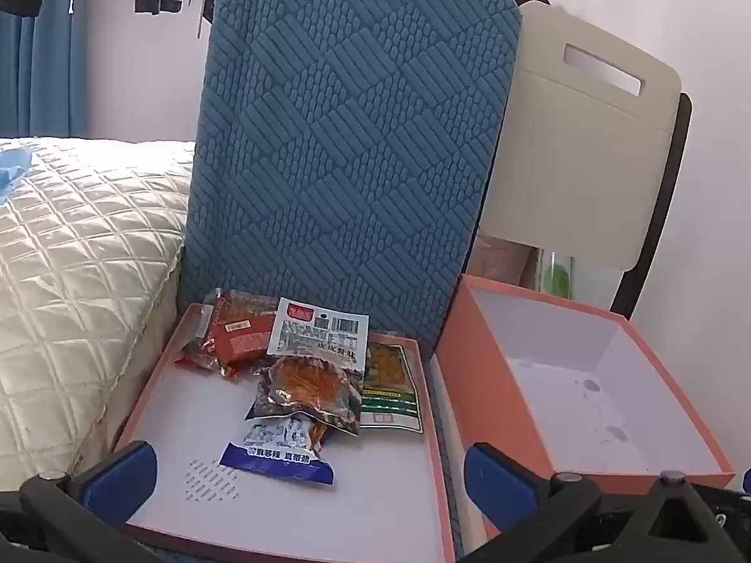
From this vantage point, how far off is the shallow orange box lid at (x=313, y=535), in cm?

42.3

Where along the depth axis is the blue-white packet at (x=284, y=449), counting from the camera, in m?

0.487

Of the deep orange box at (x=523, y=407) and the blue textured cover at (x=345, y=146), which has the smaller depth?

deep orange box

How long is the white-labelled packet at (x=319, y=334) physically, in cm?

11.8

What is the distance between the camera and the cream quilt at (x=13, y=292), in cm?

42.0

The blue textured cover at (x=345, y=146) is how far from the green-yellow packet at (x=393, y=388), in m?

0.294

